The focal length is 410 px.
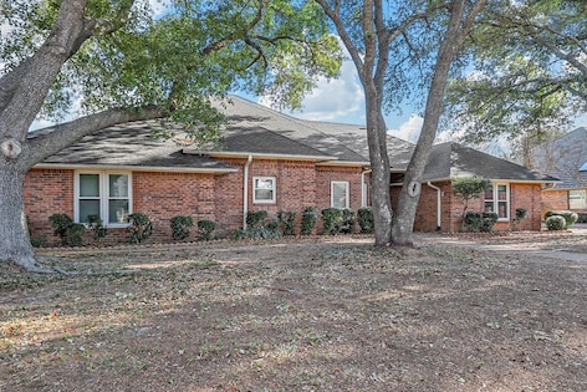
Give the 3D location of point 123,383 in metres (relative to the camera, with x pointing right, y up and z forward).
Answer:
(-1.26, -1.39, 2.93)

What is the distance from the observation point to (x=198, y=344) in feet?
12.1

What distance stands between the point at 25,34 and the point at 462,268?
11599 mm

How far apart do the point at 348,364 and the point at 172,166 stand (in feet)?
34.0

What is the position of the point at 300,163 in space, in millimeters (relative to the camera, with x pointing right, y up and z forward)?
(237, 1179, 14929)

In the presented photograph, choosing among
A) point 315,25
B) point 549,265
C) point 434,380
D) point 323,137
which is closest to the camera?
point 434,380

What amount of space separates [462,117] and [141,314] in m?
14.3

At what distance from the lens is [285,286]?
5948 mm

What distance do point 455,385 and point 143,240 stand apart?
428 inches

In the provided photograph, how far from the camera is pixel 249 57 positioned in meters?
12.7

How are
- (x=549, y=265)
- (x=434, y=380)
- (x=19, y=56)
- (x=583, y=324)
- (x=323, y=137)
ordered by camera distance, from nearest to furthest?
(x=434, y=380) → (x=583, y=324) → (x=549, y=265) → (x=19, y=56) → (x=323, y=137)

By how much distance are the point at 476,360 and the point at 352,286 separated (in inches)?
101

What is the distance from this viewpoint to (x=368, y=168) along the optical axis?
16.4 m

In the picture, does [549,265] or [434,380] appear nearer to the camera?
[434,380]

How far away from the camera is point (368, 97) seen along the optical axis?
9566mm

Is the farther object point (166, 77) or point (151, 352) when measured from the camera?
point (166, 77)

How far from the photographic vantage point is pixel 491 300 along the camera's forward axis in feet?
17.4

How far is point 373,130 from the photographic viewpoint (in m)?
9.36

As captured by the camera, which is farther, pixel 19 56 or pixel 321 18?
pixel 321 18

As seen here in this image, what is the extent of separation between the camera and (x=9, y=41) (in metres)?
10.0

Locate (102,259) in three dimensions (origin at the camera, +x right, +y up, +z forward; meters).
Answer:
(-4.19, -1.39, 8.77)

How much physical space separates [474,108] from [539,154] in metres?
17.4

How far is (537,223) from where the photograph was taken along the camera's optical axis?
18.2 m
